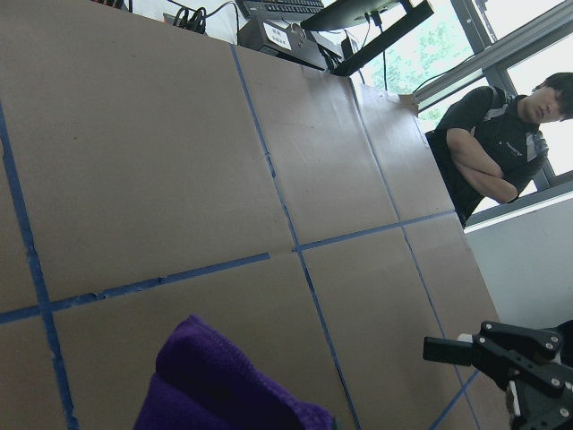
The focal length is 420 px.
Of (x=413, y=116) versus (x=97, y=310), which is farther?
(x=413, y=116)

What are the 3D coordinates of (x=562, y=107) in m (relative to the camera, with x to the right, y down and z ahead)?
(1.222, -0.489, 1.837)

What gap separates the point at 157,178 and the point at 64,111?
13.1cm

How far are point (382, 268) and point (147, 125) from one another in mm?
552

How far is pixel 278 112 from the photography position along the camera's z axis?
0.805m

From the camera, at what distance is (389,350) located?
791mm

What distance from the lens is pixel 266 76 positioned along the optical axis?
0.819 metres

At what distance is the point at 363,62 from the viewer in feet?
3.728

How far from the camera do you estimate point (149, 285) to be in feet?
1.599

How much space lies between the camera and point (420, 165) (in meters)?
1.237

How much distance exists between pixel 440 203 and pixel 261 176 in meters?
0.741

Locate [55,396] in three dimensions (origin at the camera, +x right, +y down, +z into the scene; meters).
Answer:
(-0.214, 0.165, 0.383)

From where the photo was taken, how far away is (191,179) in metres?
0.589

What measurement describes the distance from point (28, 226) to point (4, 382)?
0.147 metres

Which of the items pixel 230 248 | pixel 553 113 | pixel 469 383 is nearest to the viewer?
pixel 230 248

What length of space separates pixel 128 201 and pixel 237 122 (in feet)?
0.880

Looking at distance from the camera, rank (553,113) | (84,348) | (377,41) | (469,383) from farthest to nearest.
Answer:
1. (553,113)
2. (377,41)
3. (469,383)
4. (84,348)

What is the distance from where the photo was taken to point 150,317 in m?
0.476

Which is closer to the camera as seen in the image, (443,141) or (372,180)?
(372,180)

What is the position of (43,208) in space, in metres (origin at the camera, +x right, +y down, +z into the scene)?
(-0.254, -0.010, 0.433)

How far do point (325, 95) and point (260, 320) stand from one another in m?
0.583

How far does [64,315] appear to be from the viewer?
412 millimetres

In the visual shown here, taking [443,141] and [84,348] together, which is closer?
[84,348]
